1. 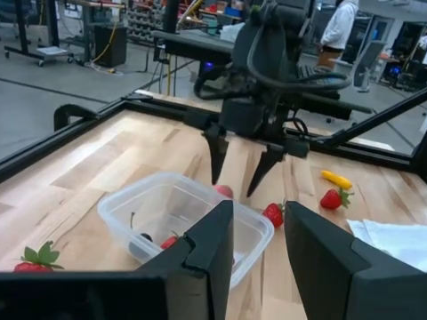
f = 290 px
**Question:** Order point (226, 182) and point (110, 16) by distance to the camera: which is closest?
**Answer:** point (226, 182)

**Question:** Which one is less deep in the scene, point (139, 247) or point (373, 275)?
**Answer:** point (373, 275)

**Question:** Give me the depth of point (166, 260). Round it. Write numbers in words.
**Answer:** six centimetres

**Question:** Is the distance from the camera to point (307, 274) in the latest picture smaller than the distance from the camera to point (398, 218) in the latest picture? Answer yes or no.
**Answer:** yes

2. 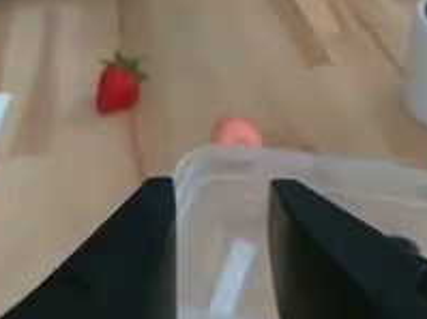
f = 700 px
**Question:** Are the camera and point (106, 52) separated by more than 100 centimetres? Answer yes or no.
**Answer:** no

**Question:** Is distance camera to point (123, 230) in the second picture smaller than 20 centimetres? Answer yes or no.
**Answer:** yes

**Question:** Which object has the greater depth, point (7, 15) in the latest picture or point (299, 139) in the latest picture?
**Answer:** point (7, 15) in the latest picture

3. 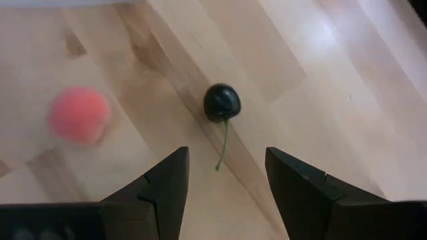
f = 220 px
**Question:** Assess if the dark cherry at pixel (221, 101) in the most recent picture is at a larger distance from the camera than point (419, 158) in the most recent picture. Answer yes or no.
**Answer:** no

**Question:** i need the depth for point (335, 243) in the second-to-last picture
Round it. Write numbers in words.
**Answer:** eight centimetres

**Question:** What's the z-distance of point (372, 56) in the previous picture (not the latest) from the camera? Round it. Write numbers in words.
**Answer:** fifty-seven centimetres

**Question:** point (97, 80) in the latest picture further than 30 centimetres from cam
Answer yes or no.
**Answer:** no

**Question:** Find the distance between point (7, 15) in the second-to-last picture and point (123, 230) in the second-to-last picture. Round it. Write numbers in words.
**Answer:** sixty centimetres

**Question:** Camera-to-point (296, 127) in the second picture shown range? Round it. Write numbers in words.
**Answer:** fifty centimetres

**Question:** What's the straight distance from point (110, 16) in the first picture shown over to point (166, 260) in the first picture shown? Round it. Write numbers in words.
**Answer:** four hundred fifteen centimetres

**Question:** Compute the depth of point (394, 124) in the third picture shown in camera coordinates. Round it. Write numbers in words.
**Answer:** nineteen centimetres

